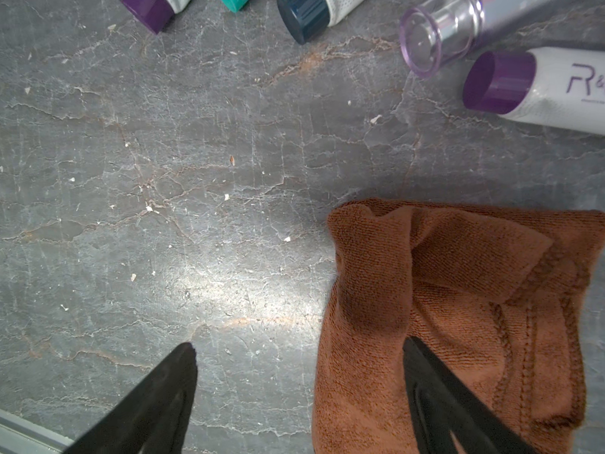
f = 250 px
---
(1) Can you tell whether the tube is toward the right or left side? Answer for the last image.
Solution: right
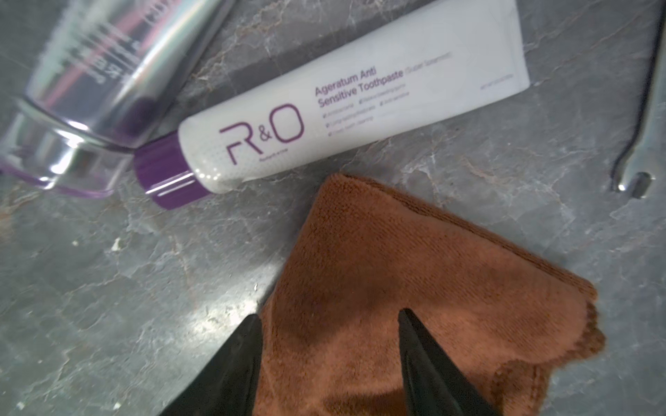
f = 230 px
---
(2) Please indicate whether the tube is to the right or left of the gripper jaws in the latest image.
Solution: right
